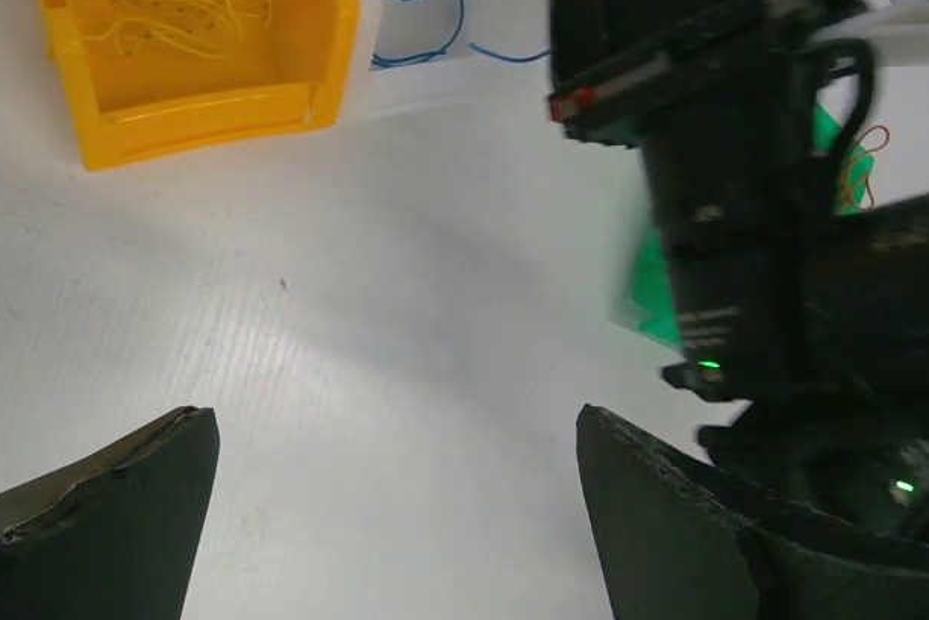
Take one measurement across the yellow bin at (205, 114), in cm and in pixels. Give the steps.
True span ≈ 12.6 cm
Edge pixels: (59, 69), (359, 69)
Span in pixels = 359 − 59 = 300 px
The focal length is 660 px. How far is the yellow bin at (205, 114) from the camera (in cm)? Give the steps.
Depth = focal length × true span / span in pixels = 660 × 12.6 / 300 = 27.7 cm
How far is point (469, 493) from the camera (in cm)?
43.7
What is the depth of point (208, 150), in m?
0.328
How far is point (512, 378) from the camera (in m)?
0.440
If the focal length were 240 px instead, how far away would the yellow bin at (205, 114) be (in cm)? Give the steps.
Depth = focal length × true span / span in pixels = 240 × 12.6 / 300 = 10.1 cm
